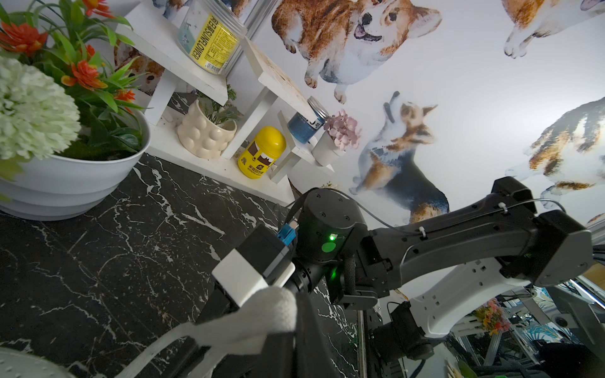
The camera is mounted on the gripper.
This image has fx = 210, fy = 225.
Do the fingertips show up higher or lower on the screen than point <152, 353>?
Higher
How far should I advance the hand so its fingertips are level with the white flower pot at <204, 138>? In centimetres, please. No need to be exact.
35 centimetres
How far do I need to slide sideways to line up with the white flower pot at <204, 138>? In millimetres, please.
179 millimetres to the left
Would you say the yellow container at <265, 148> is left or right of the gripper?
Left
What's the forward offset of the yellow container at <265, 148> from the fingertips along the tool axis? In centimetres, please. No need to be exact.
40 centimetres
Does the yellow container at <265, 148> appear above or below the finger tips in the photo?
Above
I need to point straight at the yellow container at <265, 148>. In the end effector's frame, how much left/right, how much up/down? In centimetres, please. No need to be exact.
7 centimetres to the left / 6 centimetres down
